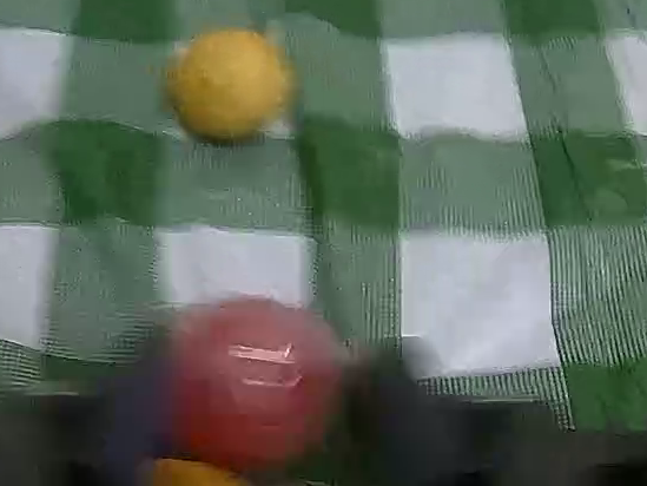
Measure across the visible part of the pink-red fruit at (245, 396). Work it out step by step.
Physical span ≈ 2.9 cm
Edges: (227, 470), (270, 300)
Apparent span = √((270 - 227)² + (470 - 300)²) = 175 px
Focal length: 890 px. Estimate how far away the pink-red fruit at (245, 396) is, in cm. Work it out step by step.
Depth = focal length · physical span / apparent span = 890 · 2.9 / 175 = 14.7 cm
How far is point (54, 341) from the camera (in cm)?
16.3
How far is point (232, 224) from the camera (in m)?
0.18
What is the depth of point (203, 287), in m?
0.17
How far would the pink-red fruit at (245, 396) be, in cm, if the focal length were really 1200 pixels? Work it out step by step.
Depth = focal length · physical span / apparent span = 1200 · 2.9 / 175 = 19.9 cm
